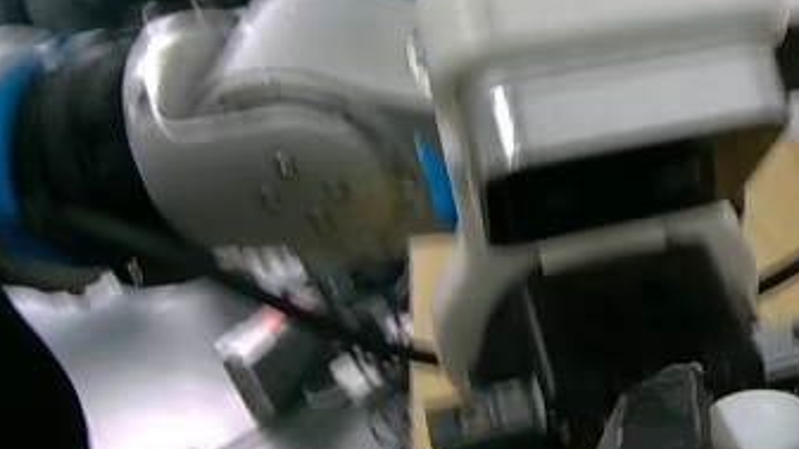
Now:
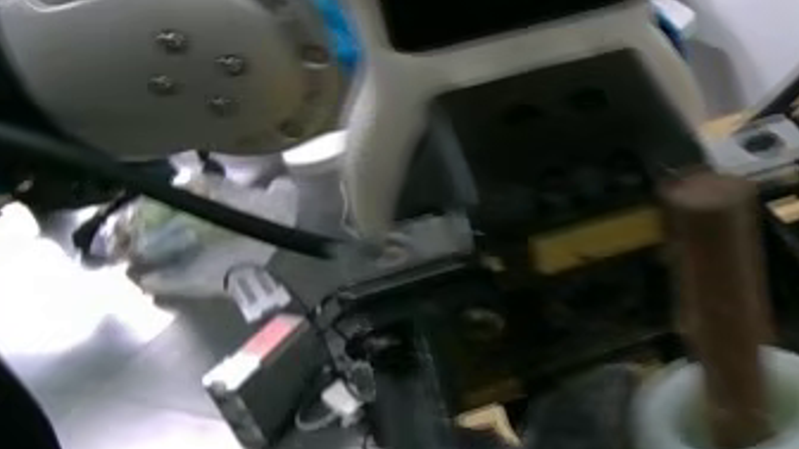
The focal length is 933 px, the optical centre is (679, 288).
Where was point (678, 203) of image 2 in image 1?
moved
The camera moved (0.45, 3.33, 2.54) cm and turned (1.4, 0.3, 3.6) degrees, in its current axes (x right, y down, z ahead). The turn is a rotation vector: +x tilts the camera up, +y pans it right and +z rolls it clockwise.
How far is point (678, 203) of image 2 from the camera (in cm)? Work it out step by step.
Match in image 1: it moved, so can't triangulate
Depth by eye ≈ 8.2 cm
